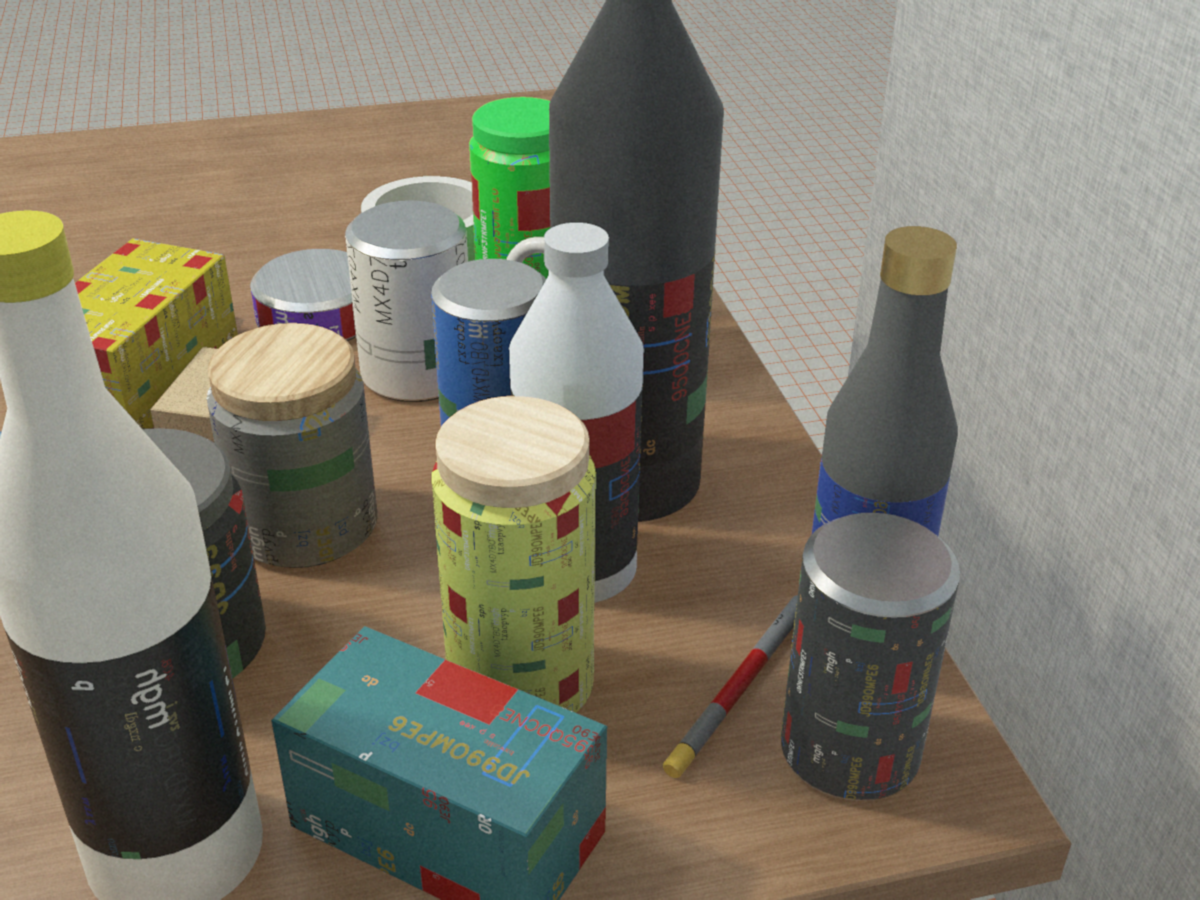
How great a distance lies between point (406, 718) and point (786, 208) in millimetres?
2265

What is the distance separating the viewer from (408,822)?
0.577 metres

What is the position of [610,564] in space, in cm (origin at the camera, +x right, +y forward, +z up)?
(0.6, 73.9, -6.0)

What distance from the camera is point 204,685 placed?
539 mm

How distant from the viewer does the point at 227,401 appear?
71.2cm

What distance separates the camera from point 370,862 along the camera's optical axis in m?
0.609

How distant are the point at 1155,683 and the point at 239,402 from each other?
770mm

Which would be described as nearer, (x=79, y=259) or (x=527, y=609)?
(x=527, y=609)

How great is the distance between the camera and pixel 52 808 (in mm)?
635

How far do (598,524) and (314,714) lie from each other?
0.191 metres

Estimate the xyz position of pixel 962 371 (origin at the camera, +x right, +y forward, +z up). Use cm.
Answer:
(35.1, 135.8, 7.6)

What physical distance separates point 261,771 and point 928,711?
0.307 metres

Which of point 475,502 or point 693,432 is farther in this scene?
point 693,432

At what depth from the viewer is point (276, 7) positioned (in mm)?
3651

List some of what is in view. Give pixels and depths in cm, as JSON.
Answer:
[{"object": "jar", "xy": [518, 546], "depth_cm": 59.9}, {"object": "can", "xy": [400, 292], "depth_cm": 85.1}]

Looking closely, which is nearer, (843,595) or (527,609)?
(843,595)

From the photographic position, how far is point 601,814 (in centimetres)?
61.4

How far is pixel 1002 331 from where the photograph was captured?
1.271 meters
